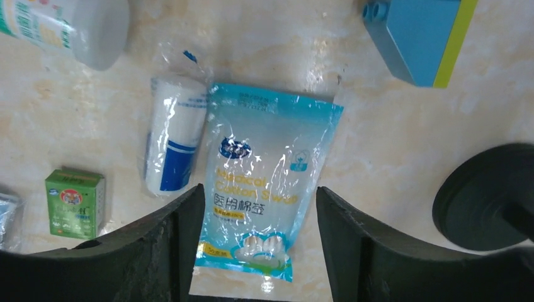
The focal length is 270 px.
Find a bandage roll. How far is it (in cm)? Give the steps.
Pixel: (173, 135)
Opposite edges: (170, 196), (180, 76)
Size in the image = √((180 − 170)² + (196 − 76)²) = 120 px
Real size ≈ 8.5 cm
Depth = focal length × real size / size in the image = 270 × 8.5 / 120 = 19.1 cm
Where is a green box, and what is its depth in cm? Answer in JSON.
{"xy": [75, 202], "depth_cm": 21.0}
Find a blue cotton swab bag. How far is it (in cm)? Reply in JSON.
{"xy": [265, 175], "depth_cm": 21.7}
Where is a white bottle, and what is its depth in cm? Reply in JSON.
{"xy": [63, 28], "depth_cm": 13.1}
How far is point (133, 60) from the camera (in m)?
0.181
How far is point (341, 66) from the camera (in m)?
0.189
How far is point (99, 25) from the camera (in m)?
0.137
